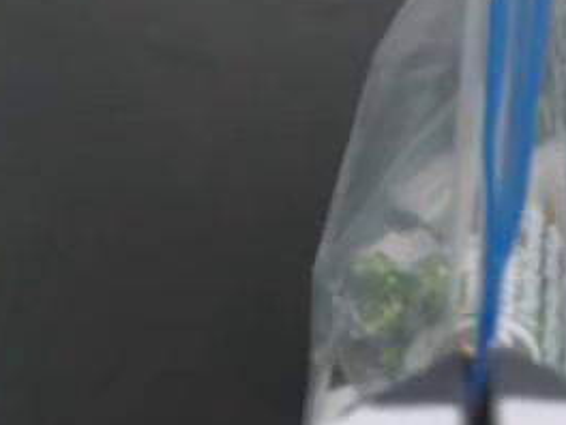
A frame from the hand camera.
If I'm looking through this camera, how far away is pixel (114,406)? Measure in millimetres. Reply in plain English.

The estimated depth of pixel (114,406) from the camera is 305 millimetres.

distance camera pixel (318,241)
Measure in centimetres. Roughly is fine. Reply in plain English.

Pixel (318,241) sits 33 centimetres from the camera.

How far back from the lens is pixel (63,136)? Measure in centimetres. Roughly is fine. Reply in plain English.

From the viewpoint of this photo, pixel (63,136) is 36 centimetres away.

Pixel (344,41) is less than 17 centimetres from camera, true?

Nope

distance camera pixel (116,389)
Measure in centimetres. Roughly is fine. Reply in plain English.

The distance between the lens and pixel (116,389) is 31 centimetres.

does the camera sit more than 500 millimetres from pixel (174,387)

Nope

